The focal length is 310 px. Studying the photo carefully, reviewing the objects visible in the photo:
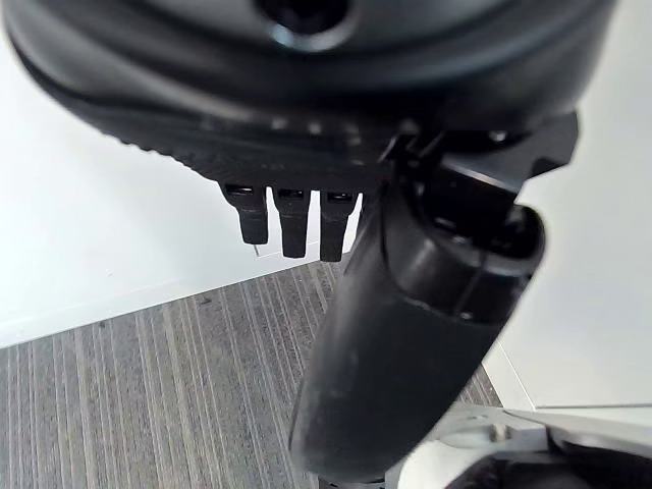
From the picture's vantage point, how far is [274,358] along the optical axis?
67.3 cm

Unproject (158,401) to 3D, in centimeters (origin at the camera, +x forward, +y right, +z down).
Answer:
(62.5, -36.4, 29.2)

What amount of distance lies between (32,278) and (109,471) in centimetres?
37.5

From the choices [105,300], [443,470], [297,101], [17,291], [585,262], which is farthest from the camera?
[105,300]

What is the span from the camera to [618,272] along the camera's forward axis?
0.341m

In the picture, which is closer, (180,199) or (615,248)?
(615,248)

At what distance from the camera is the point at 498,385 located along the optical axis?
0.670 meters

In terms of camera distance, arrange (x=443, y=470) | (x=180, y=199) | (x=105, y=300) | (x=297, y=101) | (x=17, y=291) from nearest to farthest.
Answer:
(x=297, y=101), (x=443, y=470), (x=180, y=199), (x=17, y=291), (x=105, y=300)

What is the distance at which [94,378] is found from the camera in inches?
24.95

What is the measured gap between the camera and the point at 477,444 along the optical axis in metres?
0.097

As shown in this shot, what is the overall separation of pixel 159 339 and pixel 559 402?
77.1 cm

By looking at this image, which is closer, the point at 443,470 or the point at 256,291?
the point at 443,470

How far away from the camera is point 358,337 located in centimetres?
6.0

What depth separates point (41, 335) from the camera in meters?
0.660

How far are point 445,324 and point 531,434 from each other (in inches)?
2.93

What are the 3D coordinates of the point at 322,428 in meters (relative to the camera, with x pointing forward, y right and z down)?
(0.077, -0.004, 0.043)

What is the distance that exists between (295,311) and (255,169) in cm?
66.7

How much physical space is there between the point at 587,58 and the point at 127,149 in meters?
0.427

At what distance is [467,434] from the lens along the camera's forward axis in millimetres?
103

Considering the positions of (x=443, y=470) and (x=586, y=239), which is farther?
(x=586, y=239)

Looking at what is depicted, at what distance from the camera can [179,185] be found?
16.92 inches

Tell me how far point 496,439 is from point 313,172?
0.098 meters

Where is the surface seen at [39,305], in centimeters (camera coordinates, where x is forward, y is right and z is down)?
(58.2, -56.6, 9.1)
